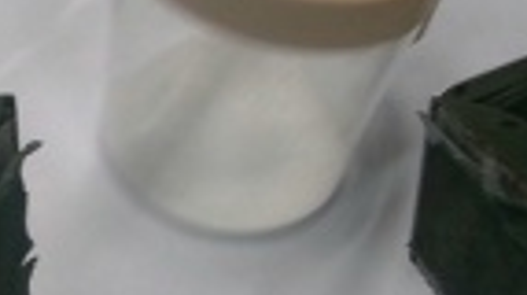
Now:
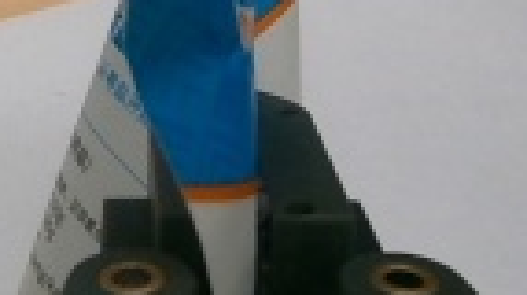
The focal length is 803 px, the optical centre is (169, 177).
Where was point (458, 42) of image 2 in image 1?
out of view
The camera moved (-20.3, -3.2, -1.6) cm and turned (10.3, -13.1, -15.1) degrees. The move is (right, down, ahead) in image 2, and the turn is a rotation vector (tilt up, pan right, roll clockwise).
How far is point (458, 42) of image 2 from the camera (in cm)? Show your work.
Match in image 1: out of view, so can't triangulate
Estimated depth ≈ 38.8 cm
